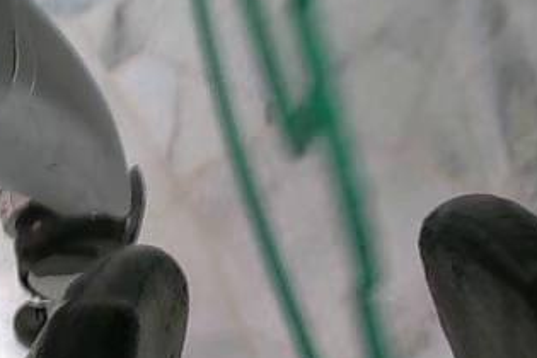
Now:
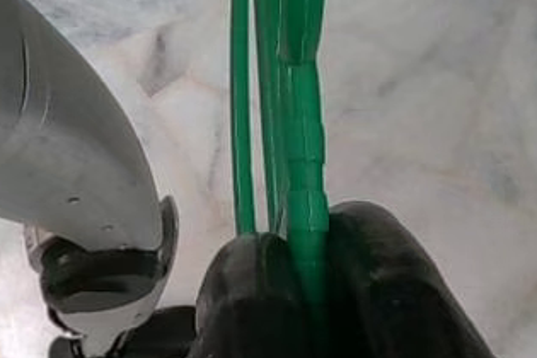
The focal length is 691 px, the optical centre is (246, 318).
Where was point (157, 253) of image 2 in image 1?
[126, 220]
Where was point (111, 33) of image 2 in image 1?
[71, 5]
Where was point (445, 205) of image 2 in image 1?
[395, 180]
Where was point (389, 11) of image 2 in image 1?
out of view
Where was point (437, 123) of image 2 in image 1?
[387, 101]
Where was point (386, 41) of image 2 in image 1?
[339, 20]
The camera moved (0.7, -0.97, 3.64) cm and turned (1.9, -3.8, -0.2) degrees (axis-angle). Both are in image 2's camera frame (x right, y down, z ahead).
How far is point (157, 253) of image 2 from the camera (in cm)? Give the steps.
Same point in image 1: (126, 220)
Lens distortion: small
With the camera's turn undone = (126, 220) rotated by (-1.9, 3.8, 0.2) degrees = (173, 244)
Parallax in x = 173 − 157 = 16 px
Pixels from centre = 173 − 246 = -73 px
Depth = (focal length × move right − pixels from centre × move ahead) / parallax = (691 × 0.7 − (-73) × 3.64) / 16 = (483.7 − (-265.72)) / 16 = 749.42 / 16 = 46.8 cm
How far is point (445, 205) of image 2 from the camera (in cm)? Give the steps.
Same point in image 1: (395, 180)
Lens distortion: small
With the camera's turn undone = (395, 180) rotated by (-1.9, 3.8, 0.2) degrees = (443, 202)
Parallax in y = 202 − 205 = -3 px, too small to triangulate
Estimated depth ≈ 85.5 cm
